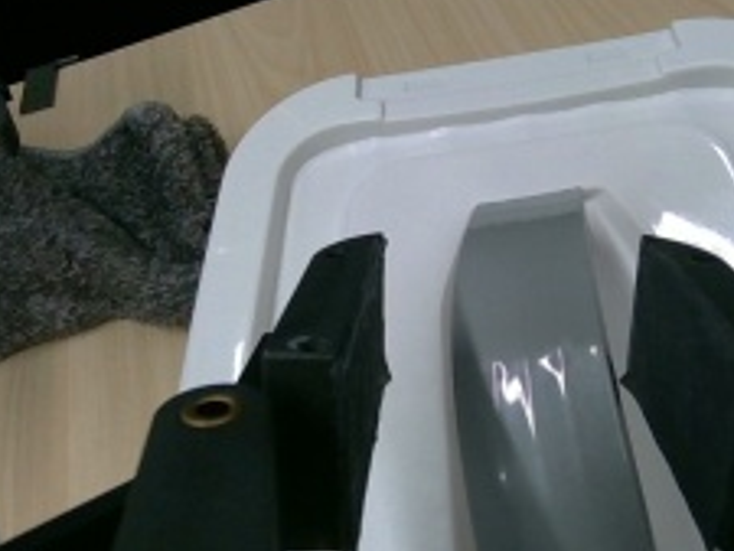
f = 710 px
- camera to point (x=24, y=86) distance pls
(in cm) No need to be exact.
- 48 cm
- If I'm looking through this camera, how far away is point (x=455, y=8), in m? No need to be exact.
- 0.43 m
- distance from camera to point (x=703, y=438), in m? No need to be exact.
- 0.08 m
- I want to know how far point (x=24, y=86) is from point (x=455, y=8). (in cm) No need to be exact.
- 29 cm
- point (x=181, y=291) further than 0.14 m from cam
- yes
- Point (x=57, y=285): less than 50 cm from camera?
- yes
